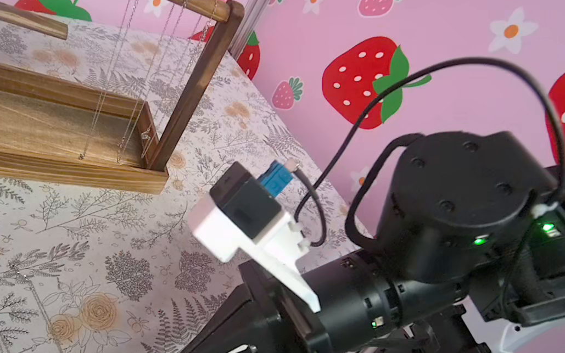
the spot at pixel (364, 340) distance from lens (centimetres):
23.4
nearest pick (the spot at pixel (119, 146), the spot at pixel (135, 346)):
spot at pixel (135, 346)
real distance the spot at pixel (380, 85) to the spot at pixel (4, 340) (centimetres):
78.7
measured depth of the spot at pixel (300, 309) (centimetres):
21.7
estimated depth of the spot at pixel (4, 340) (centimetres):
27.4
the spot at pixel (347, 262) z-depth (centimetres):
24.8
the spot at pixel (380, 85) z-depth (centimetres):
85.2
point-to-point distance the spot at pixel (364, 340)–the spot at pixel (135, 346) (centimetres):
23.9
